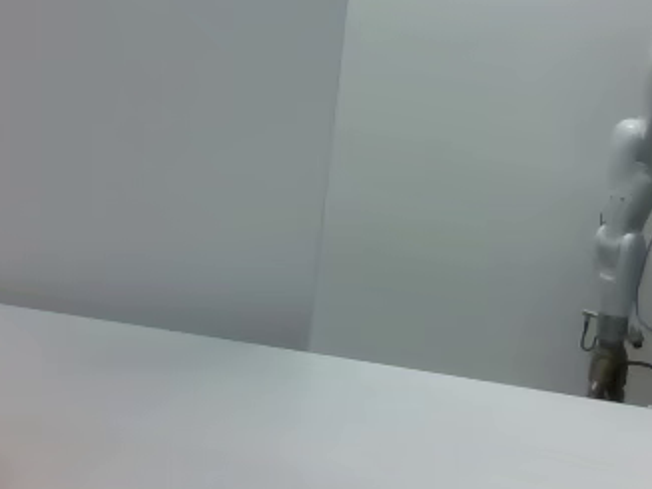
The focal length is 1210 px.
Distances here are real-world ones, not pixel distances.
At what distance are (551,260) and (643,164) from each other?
44.3cm

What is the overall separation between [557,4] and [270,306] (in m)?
1.876

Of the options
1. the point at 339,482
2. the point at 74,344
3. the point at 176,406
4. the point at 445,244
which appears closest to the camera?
the point at 339,482

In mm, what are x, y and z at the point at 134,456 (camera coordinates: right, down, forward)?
(-89, 98, 568)

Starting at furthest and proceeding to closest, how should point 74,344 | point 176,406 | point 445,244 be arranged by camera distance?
1. point 445,244
2. point 74,344
3. point 176,406

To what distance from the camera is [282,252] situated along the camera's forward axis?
2.687 ft

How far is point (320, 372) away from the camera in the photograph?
2.420 ft

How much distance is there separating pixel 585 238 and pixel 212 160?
1.907m

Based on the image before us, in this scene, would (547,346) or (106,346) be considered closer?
(106,346)

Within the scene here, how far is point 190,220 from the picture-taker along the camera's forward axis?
2.680ft

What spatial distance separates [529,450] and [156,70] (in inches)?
13.58

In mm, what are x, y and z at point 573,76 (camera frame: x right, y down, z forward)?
(512, -350, 2570)

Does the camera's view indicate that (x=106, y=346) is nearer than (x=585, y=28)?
Yes

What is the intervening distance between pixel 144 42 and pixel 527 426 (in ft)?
1.135

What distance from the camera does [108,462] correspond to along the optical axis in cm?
55.8

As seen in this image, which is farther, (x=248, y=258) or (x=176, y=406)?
(x=248, y=258)

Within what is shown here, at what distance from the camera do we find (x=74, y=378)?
2.198 ft

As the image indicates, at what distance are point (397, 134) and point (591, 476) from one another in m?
1.998

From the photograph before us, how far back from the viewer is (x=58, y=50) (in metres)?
0.802

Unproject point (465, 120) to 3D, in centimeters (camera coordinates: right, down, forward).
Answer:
(29.4, -26.2, 258.7)

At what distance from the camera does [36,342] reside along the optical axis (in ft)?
2.379

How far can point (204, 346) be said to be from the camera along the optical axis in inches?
30.14

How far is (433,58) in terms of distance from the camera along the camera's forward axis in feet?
8.425
